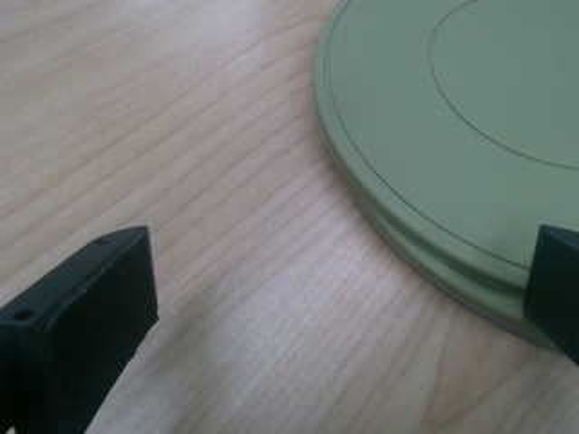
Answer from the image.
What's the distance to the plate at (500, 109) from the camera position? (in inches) 4.3 inches
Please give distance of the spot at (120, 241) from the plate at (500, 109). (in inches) 4.1 inches
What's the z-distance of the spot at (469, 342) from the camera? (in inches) 4.0 inches
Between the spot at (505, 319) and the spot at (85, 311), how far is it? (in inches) 3.6 inches
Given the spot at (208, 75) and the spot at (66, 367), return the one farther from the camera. the spot at (208, 75)
